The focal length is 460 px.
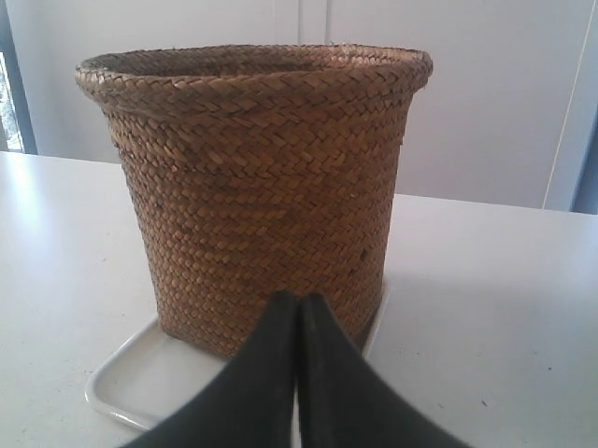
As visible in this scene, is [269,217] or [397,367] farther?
[397,367]

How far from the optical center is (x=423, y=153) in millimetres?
1105

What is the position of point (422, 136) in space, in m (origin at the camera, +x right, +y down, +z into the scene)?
(0.294, -0.160, 1.089)

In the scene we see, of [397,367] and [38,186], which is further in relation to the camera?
[38,186]

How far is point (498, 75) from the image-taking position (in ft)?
3.266

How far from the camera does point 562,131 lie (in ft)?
3.338

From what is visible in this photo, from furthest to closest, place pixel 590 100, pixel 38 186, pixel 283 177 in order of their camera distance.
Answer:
pixel 590 100, pixel 38 186, pixel 283 177

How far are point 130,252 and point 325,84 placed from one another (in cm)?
39.1

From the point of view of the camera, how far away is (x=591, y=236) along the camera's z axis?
60.5 centimetres

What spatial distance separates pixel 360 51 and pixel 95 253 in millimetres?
381

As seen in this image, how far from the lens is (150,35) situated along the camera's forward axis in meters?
1.157

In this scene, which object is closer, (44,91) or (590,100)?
(590,100)

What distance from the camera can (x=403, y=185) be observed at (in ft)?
3.777

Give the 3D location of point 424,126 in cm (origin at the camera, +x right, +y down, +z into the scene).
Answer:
(29.5, -18.2, 107.8)

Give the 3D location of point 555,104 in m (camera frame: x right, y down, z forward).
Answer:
(0.553, -0.216, 1.000)

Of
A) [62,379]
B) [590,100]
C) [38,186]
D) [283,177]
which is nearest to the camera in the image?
[283,177]

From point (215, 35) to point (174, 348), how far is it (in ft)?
2.925

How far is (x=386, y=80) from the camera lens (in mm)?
269

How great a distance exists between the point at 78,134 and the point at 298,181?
126.9cm

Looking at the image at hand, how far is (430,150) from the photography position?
1.099 meters

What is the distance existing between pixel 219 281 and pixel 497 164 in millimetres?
932

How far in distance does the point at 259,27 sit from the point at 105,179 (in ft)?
1.728

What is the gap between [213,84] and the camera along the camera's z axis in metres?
0.245
